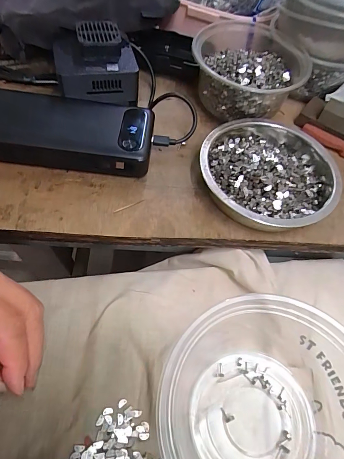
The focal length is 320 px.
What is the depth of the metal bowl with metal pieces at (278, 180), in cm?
28.9
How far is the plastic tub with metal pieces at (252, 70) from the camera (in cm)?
33.3
